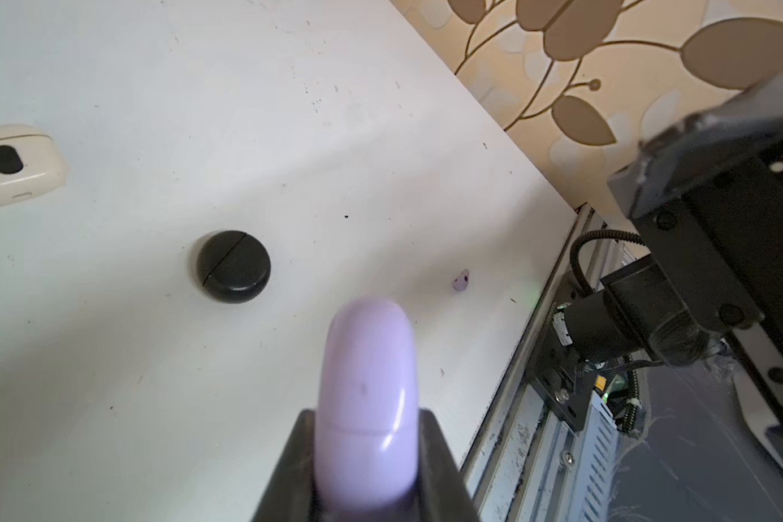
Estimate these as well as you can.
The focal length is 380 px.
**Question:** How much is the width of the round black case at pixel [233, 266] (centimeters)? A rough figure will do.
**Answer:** 5 centimeters

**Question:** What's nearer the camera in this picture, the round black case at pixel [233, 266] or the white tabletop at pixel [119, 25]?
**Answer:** the round black case

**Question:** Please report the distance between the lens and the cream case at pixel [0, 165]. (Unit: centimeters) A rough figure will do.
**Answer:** 21 centimeters

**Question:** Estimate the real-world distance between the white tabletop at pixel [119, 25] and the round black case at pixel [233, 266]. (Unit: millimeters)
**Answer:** 247 millimeters

